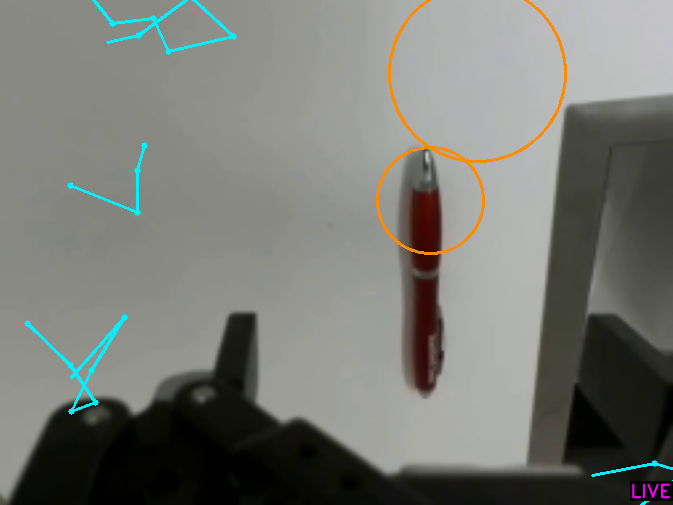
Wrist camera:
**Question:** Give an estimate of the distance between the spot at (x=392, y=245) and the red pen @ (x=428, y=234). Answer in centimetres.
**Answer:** 1.9

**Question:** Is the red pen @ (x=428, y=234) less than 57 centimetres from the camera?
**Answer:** Yes.

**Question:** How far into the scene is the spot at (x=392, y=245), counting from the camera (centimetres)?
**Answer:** 26.4

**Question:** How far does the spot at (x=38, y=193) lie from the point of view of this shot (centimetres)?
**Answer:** 25.4

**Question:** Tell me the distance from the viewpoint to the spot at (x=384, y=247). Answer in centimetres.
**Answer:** 26.5

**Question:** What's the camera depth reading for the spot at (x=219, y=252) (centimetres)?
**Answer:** 26.9

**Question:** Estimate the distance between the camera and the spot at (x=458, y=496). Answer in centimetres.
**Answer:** 9.1

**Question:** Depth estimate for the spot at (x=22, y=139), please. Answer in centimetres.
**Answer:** 24.0

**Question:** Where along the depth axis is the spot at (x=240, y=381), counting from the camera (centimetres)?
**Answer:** 12.4

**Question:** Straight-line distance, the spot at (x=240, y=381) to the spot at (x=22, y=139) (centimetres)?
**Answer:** 17.4

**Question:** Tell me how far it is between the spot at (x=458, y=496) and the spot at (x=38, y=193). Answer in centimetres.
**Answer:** 22.8

